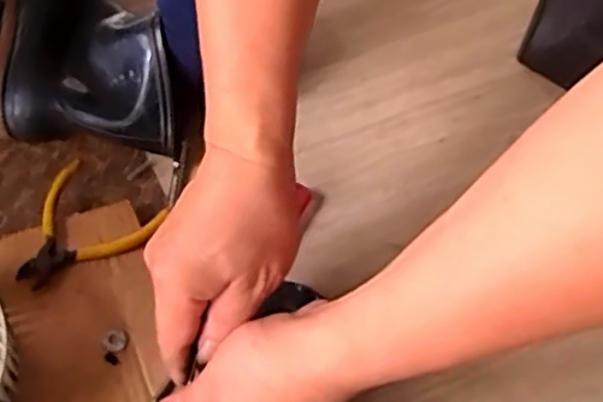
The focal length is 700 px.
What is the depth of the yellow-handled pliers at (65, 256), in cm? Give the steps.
Edges: (79, 161), (18, 281)
Physical size across the line of sight ~ 10.0 cm
Apparent size = sqrt((79 - 18)**2 + (281 - 161)**2) = 135 px
Distance = focal length * physical size / apparent size = 700 * 10.0 / 135 = 51.9 cm
